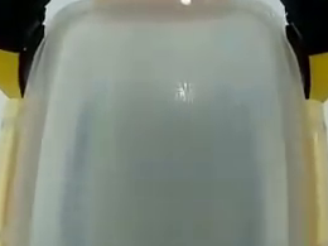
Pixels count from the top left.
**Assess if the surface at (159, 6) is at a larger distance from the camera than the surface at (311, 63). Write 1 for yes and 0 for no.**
1

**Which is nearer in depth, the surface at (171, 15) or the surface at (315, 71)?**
The surface at (315, 71).

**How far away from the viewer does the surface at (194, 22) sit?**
155mm.

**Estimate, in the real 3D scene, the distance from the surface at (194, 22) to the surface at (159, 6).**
24mm.

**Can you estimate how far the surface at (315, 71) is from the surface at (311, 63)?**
4mm.

